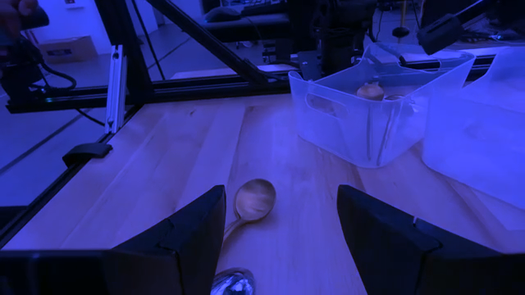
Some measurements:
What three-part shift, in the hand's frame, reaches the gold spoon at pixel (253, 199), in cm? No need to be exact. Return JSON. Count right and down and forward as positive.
{"right_cm": -2, "down_cm": 7, "forward_cm": 11}
